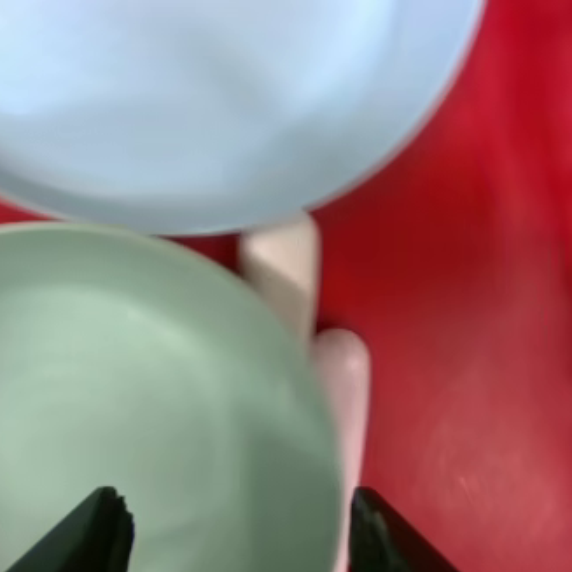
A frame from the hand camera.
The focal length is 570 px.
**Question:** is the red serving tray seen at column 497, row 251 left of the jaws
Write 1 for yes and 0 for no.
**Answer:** 0

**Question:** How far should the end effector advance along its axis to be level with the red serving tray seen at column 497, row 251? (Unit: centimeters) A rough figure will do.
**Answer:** 11

